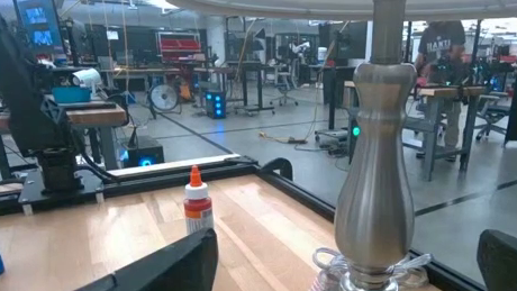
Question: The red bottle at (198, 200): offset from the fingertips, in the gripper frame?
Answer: left: 0.148 m; down: 0.113 m; forward: 0.326 m

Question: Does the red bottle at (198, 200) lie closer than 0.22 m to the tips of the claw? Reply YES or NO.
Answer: NO

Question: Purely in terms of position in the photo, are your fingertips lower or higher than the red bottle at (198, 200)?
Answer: lower

